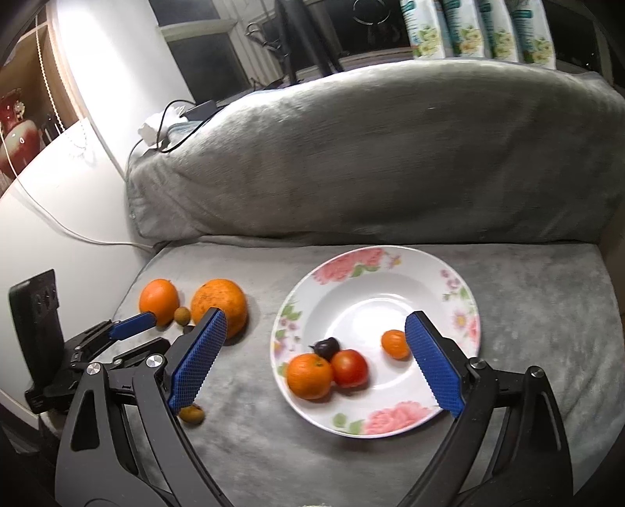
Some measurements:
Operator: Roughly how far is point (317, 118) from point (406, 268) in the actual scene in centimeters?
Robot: Best guess: 16.3 centimetres.
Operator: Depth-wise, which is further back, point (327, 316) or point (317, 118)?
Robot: The farther one is point (327, 316).
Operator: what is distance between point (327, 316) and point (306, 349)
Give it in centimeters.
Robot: It comes to 4.0 centimetres.
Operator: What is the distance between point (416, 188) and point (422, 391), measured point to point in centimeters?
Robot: Around 17.9 centimetres.
